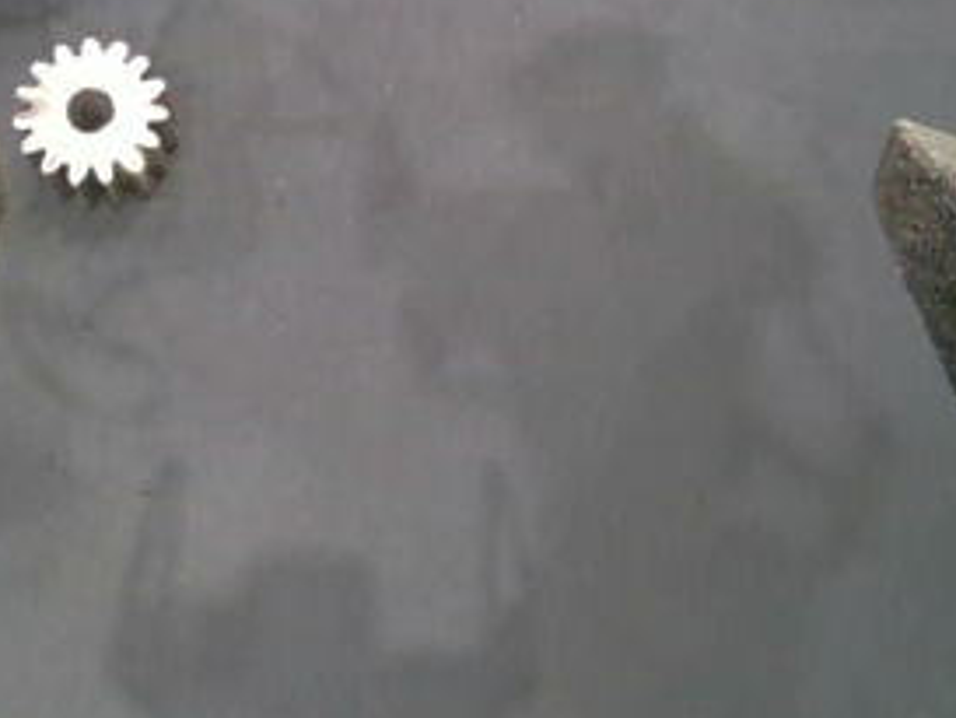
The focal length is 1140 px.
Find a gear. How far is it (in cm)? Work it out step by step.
Pixel: (96, 106)
Edges: (94, 40), (94, 197)
Size in pixels = 197 − 40 = 157 px
Physical size ≈ 5.4 cm
Distance from the camera = focal length × physical size / size in pixels = 1140 × 5.4 / 157 = 39.2 cm
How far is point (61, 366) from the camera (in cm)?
37.6
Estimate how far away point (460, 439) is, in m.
0.373
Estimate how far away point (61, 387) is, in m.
0.374
